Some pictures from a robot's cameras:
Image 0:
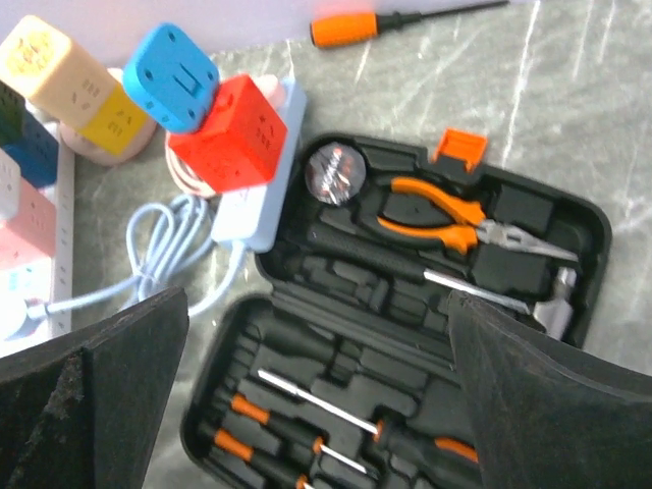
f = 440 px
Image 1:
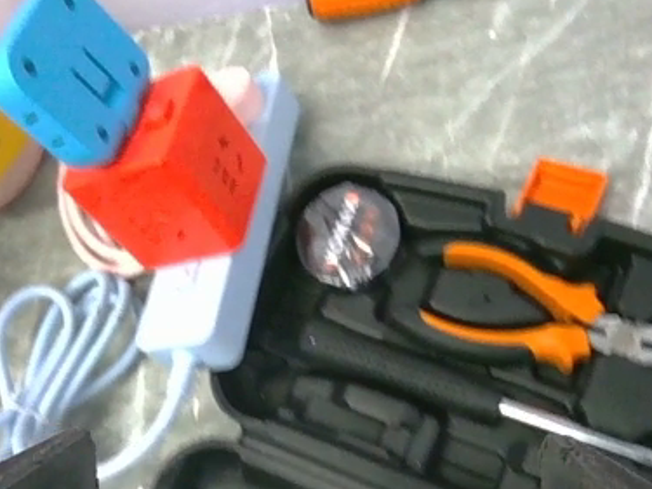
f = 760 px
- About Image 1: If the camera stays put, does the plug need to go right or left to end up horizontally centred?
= right
